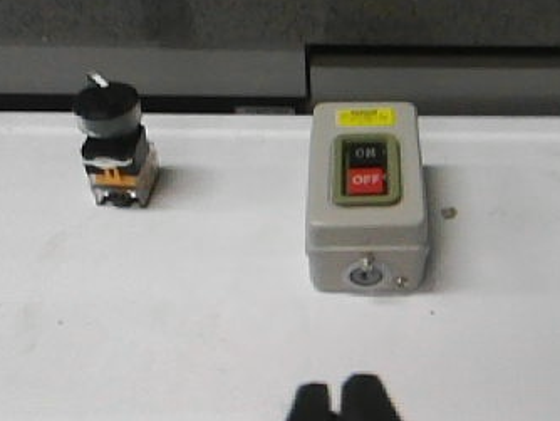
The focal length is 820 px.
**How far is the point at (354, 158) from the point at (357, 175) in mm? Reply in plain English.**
Around 13 millimetres.

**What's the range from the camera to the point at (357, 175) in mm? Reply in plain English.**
That's 401 millimetres.

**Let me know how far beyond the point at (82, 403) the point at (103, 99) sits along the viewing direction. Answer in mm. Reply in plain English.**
Estimated 61 millimetres.

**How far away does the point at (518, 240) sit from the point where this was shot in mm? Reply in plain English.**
Looks like 432 millimetres.

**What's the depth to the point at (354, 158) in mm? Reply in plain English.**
Estimated at 411 millimetres.

